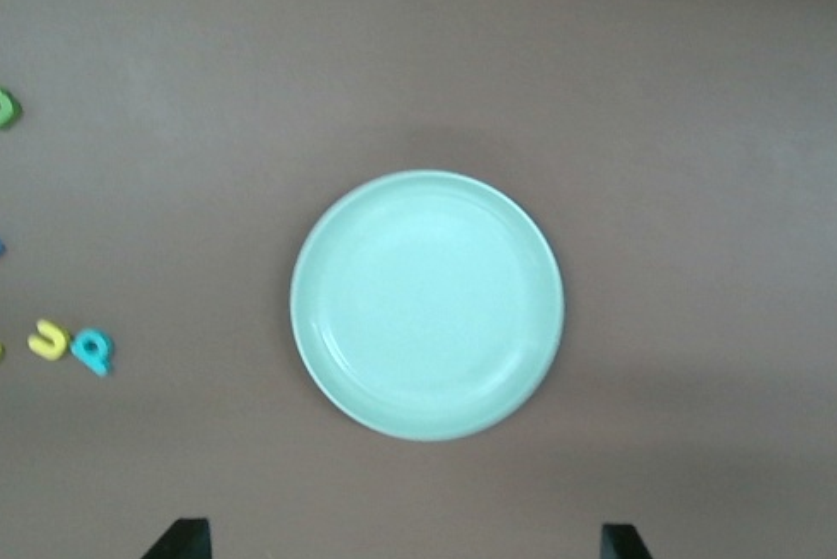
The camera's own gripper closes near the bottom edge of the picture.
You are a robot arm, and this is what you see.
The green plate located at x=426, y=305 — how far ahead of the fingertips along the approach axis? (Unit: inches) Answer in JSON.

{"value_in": 13.6}

